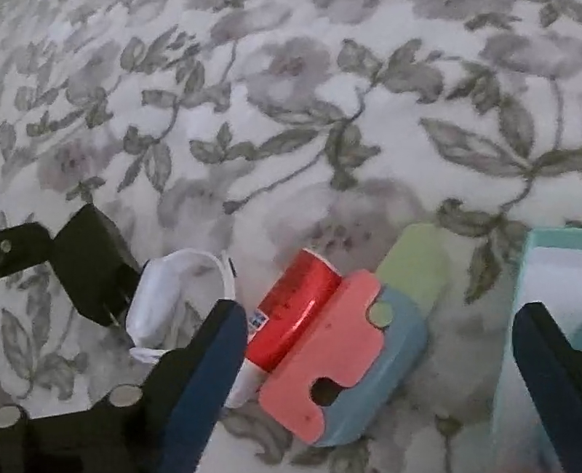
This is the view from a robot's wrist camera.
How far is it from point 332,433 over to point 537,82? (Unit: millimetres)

202 millimetres.

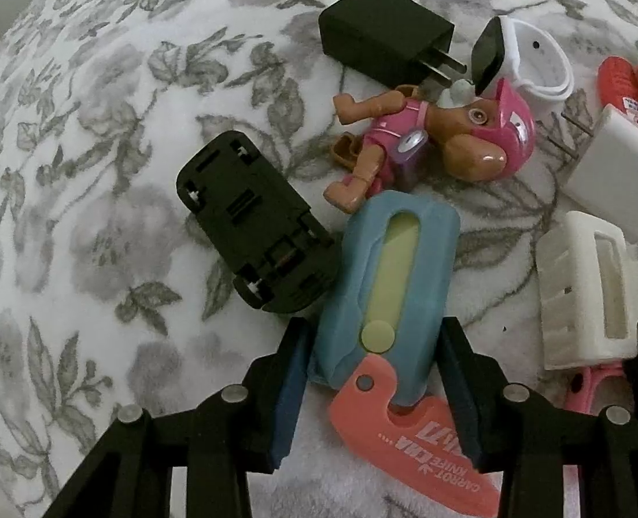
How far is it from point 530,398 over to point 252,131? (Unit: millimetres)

149 millimetres.

